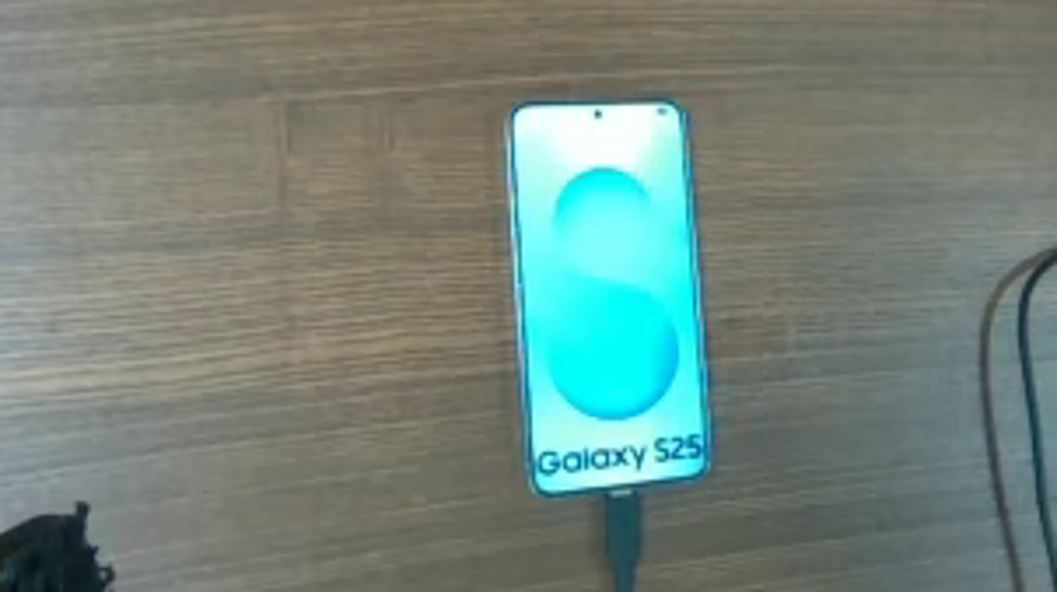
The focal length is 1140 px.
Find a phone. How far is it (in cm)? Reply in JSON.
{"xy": [600, 155], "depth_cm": 43.5}
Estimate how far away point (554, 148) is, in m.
0.431
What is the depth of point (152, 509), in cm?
38.2
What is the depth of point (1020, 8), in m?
0.511
